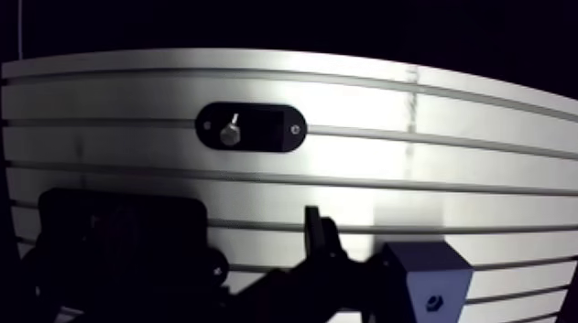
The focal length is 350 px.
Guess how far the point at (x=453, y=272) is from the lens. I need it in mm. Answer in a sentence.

Along the camera's viewing axis, the point at (x=453, y=272) is 292 mm out.

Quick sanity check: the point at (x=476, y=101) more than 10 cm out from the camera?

Yes

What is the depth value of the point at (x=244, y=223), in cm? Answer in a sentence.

The point at (x=244, y=223) lies at roughly 35.4 cm from the camera.

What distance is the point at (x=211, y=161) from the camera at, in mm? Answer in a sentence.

The point at (x=211, y=161) sits 335 mm from the camera.

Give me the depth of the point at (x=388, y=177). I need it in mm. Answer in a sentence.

From the lens, the point at (x=388, y=177) is about 345 mm away.

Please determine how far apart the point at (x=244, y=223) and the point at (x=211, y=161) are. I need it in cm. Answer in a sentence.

The point at (x=211, y=161) lies at a distance from the point at (x=244, y=223) of about 7.3 cm.

